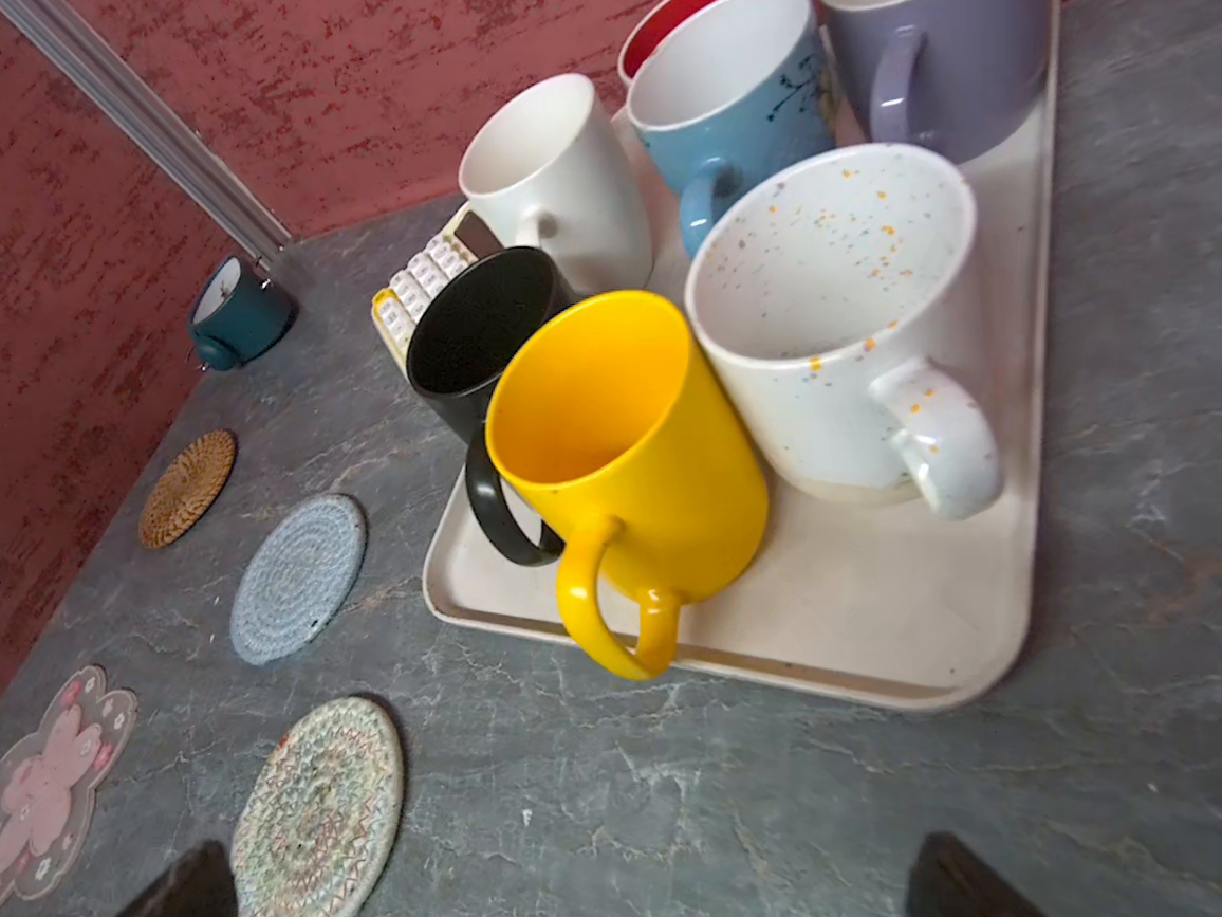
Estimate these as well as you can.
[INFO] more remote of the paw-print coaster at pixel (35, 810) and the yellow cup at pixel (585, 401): paw-print coaster
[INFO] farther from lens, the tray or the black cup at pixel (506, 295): black cup
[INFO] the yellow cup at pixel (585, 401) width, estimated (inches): 3.1
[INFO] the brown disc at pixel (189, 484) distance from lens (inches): 23.4
